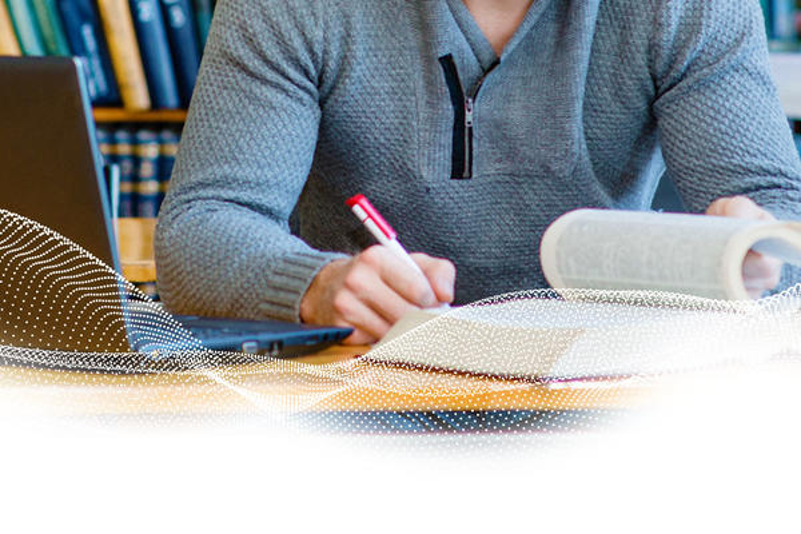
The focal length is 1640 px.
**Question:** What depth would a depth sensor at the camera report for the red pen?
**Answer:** It's about 1.41 meters away.

